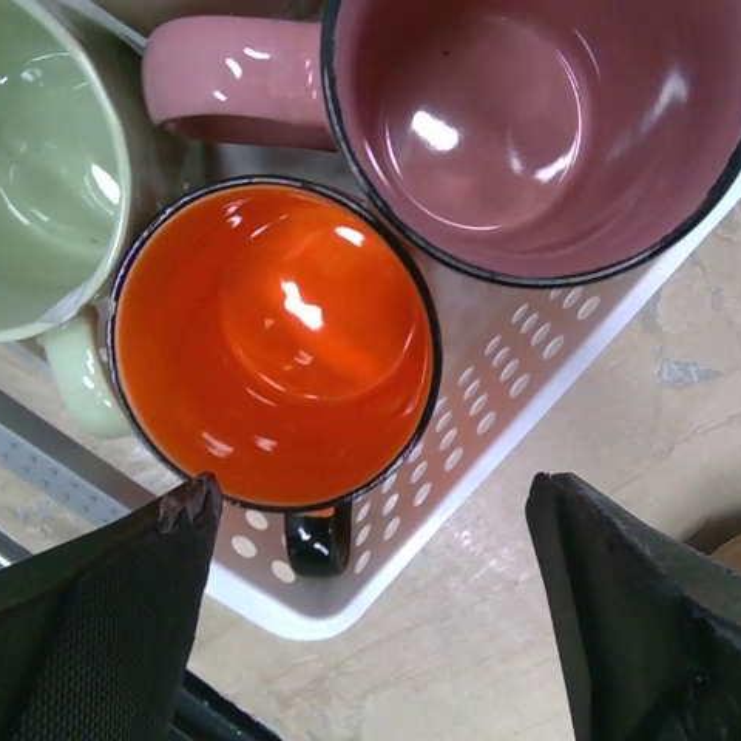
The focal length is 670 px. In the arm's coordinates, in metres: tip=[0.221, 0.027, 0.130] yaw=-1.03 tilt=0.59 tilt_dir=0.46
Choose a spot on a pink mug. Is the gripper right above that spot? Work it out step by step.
Pink mug: pixel (539, 124)
Spot straight below the gripper: (388, 431)
Offset right in the picture ≈ 0.052 m
Offset up in the picture ≈ 0.091 m
Picture right, in the arm's axes = (cos(yaw), sin(yaw)) = (cos(-1.03), sin(-1.03)) = (0.515, -0.857)
Picture up, in the arm's axes = (-sin(yaw), cos(yaw)) = (0.857, 0.515)
Move = offset right × picture right + offset up × picture up = 0.052 × (0.515, -0.857) + 0.091 × (0.857, 0.515) = (0.105, 0.002) m
Target = tip + move = (0.221, 0.027) + (0.105, 0.002) = (0.326, 0.029) m
Length of the move = √(0.105² + 0.002²) = 0.105 m
Lined up (within 0.02 m)? 0.105 ≥ 0.02, so no
